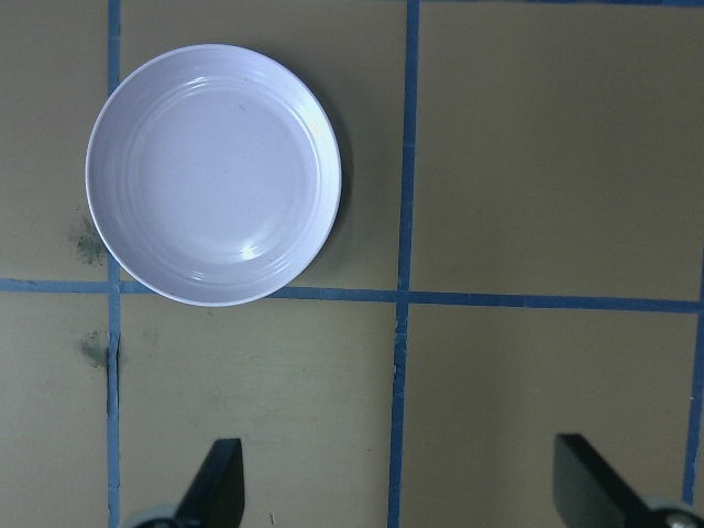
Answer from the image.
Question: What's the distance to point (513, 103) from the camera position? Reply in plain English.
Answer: 15.9 inches from the camera.

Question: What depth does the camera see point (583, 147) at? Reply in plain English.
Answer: It's roughly 15.9 inches from the lens.

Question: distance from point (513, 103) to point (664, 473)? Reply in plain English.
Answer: approx 12.9 inches

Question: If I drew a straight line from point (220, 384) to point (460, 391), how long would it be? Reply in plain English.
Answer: Looks like 7.9 inches.

